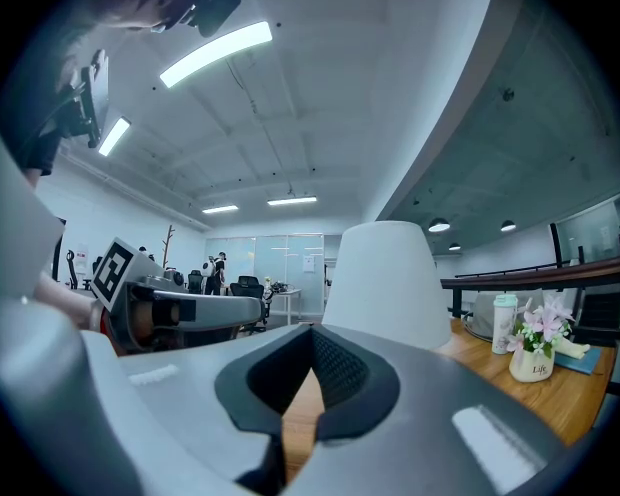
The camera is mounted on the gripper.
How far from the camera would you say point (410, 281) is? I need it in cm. Approximately 15.5 centimetres.
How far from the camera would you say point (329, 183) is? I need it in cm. Approximately 349.8 centimetres.
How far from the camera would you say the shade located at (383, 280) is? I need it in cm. Approximately 16.3 centimetres.
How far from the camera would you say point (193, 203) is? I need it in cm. Approximately 408.9 centimetres.
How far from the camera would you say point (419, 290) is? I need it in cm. Approximately 15.0 centimetres.
